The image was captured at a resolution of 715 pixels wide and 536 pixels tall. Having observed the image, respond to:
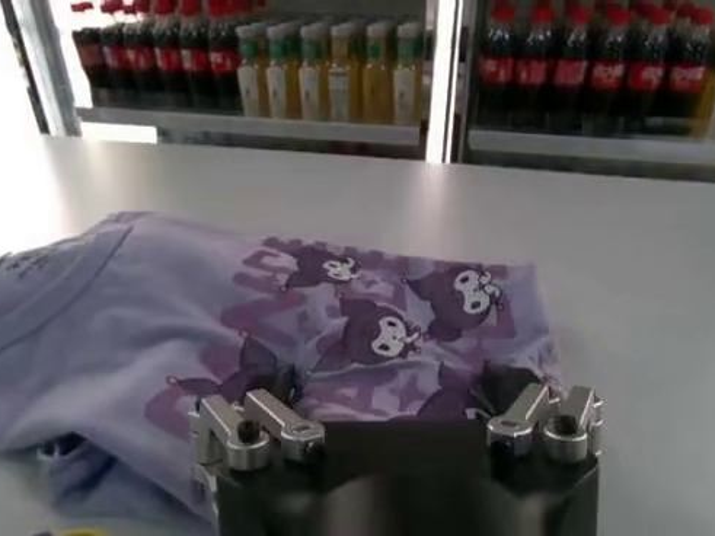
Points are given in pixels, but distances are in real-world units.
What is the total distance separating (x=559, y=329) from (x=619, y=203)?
23.7cm

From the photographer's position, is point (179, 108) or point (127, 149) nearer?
point (127, 149)

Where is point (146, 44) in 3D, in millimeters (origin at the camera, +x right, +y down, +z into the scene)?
(-492, -521, 1150)

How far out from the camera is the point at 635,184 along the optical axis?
50.3 cm

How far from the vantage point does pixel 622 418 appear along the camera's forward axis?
226mm

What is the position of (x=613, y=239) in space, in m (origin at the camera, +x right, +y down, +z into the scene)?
(0.214, -0.024, 0.392)

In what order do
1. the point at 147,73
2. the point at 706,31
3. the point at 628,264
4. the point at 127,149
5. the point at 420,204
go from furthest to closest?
the point at 147,73, the point at 706,31, the point at 127,149, the point at 420,204, the point at 628,264

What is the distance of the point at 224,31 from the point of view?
1.09 meters

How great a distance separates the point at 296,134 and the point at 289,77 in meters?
0.12

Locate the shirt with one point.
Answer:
[125, 335]

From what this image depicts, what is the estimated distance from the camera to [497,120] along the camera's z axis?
3.317 ft

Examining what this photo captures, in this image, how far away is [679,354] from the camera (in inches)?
10.44

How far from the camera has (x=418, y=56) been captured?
100.6 centimetres

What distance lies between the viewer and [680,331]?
0.28 metres

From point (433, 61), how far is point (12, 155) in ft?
2.19

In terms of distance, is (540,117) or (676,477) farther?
(540,117)

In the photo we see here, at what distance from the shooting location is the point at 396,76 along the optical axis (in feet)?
3.35

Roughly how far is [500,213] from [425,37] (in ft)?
2.27
